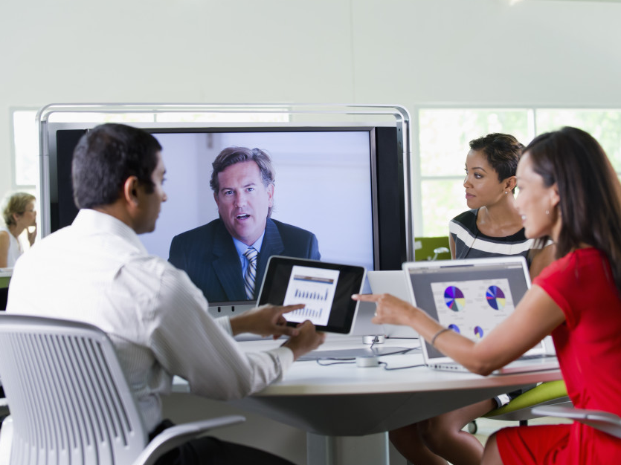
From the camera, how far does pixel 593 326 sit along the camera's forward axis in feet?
4.76

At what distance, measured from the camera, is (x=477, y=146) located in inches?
111

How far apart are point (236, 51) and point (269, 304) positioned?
677 cm

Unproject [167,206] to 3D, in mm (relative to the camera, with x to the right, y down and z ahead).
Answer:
(-489, -91, 2437)

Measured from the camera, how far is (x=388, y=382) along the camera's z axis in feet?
5.23

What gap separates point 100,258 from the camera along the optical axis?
4.70 ft

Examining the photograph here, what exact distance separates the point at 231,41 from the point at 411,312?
7.11 meters

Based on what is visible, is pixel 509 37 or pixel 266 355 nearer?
pixel 266 355

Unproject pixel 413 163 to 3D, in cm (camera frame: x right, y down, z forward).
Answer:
(127, -85, 860)

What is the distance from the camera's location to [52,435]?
4.60ft

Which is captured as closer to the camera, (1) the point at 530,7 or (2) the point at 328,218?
(2) the point at 328,218

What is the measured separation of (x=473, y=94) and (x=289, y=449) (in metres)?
7.11

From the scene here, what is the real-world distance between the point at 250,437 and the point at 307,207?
0.83m

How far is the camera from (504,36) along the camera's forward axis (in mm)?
8894

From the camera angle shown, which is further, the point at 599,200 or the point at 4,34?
the point at 4,34

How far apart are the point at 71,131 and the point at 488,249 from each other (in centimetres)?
160

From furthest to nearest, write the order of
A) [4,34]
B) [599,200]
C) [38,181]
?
[4,34] > [38,181] > [599,200]

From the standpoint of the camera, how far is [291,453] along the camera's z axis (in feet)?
8.24

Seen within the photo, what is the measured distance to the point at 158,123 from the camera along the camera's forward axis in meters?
2.48

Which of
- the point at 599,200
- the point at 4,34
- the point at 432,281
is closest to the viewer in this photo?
the point at 599,200

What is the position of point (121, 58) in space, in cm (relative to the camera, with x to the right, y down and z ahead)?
(-214, -198, 807)

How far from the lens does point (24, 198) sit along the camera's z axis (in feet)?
17.4

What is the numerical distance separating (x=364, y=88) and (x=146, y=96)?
256cm
